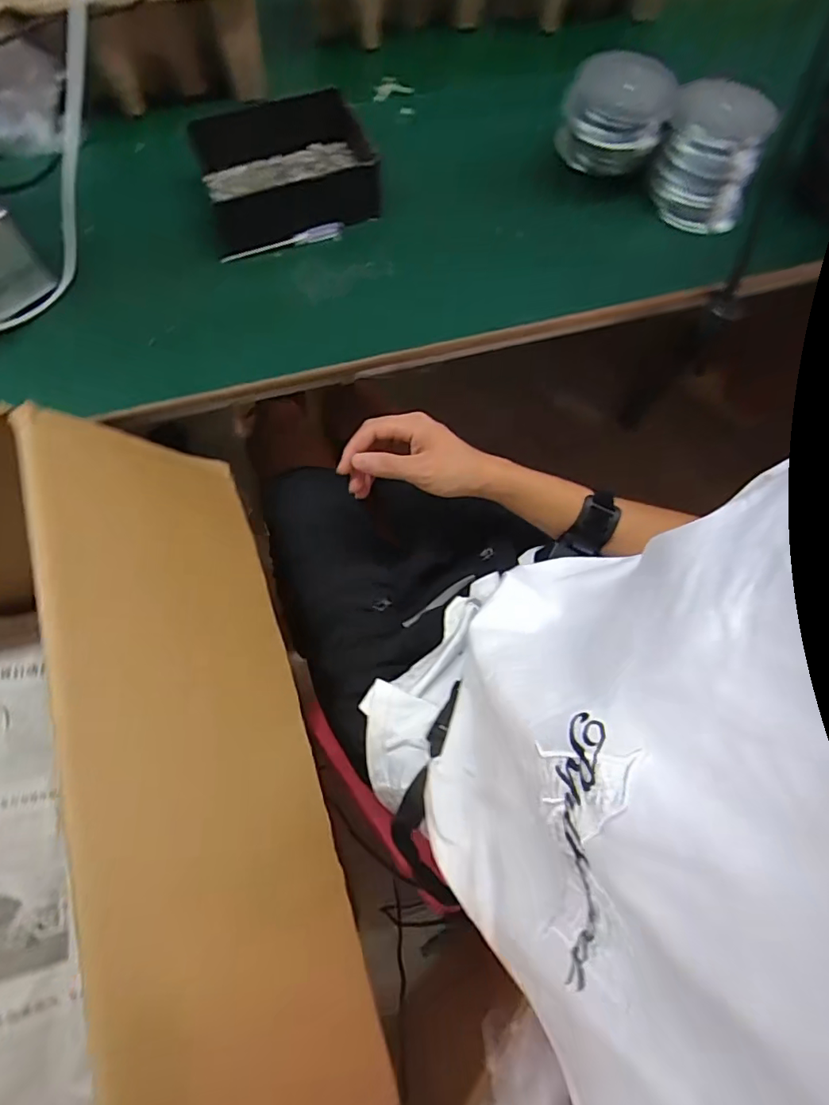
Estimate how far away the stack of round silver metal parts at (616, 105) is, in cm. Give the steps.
Edges: (634, 51), (593, 176)
True span ≈ 13.5 cm
Span in the image = √((634 - 593)² + (176 - 51)²) = 132 px
Focal length ≈ 530 px
Depth = focal length · true span / span in the image = 530 · 13.5 / 132 = 54.2 cm
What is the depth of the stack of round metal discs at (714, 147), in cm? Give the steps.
Edges: (737, 81), (683, 232)
True span ≈ 16.3 cm
Span in the image = √((737 - 683)² + (232 - 81)²) = 160 px
Depth = focal length · true span / span in the image = 530 · 16.3 / 160 = 54.0 cm
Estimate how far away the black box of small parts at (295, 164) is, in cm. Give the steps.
Edges: (207, 195), (372, 149)
True span ≈ 17.2 cm
Span in the image = √((372 - 207)² + (195 - 149)²) = 171 px
Depth = focal length · true span / span in the image = 530 · 17.2 / 171 = 53.3 cm
